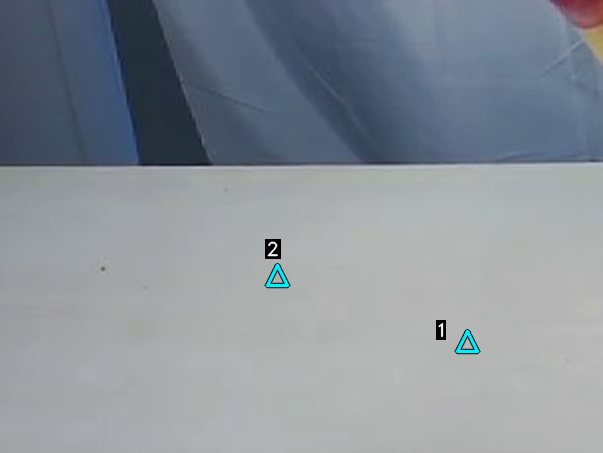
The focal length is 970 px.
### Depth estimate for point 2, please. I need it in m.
0.583 m

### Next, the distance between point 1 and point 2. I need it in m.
0.133 m

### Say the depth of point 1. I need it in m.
0.502 m

